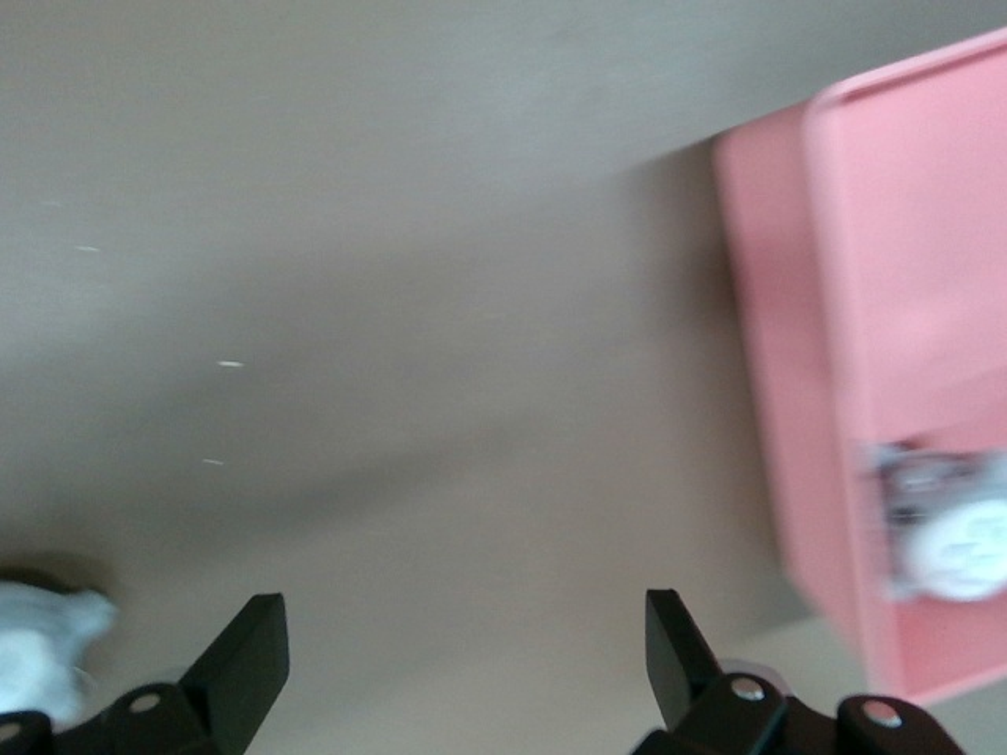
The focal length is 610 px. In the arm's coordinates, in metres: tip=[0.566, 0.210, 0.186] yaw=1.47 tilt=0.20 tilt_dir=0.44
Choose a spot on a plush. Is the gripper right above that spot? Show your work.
Plush: at (952, 535)
Where the gripper would land: (450, 394)
Gap right in the picture: about 0.278 m
Gap up in the picture: about -0.078 m
Picture right, in the arm's axes = (cos(yaw), sin(yaw)) = (cos(1.47), sin(1.47)) = (0.101, 0.995)
Picture up, in the arm's axes = (-sin(yaw), cos(yaw)) = (-0.995, 0.101)
Move = gap right * picture right + gap up * picture up = 0.278 * (0.101, 0.995) + (-0.078) * (-0.995, 0.101) = (0.106, 0.269) m
New position = tip + move = (0.566, 0.210) + (0.106, 0.269) = (0.672, 0.479) m
Distance to move = sqrt(0.106^2 + 0.269^2) = 0.289 m
Lined up (within 0.02 m)? 0.289 >= 0.02, so no
